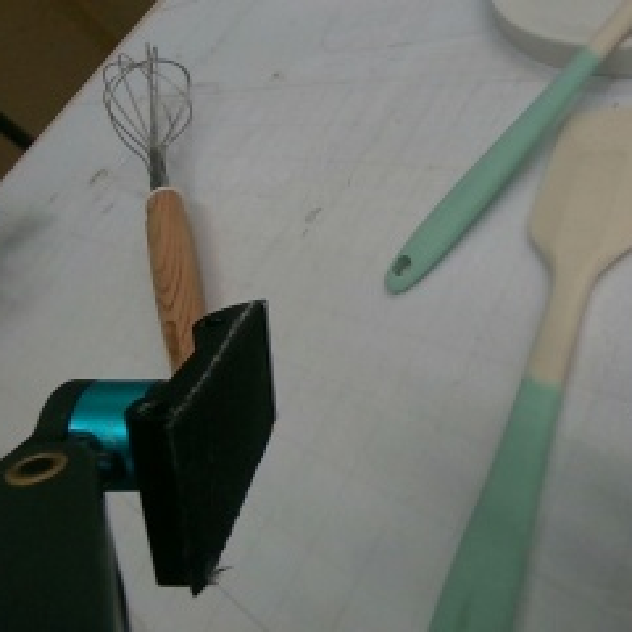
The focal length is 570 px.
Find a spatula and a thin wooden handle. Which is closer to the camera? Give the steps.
Spatula: at (609, 177), depth ≈ 18.1 cm
Thin wooden handle: at (175, 267), depth ≈ 25.0 cm
Depths: 18.1 < 25.0
Answer: spatula
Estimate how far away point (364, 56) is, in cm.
30.4
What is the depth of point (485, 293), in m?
0.180
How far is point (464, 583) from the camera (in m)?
0.131
